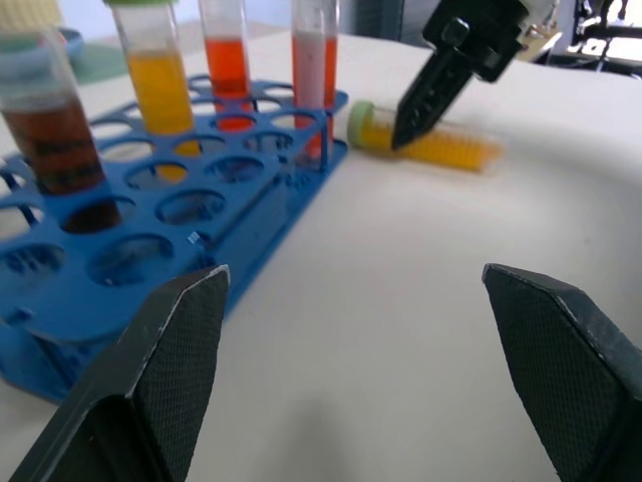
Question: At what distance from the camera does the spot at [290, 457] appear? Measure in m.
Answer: 0.128 m

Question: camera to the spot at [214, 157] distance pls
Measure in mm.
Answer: 201 mm

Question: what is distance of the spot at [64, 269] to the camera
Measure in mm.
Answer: 132 mm

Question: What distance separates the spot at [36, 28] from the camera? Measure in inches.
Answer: 5.3 in

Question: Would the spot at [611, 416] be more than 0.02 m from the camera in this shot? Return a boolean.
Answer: true

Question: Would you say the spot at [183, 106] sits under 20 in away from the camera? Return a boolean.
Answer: true

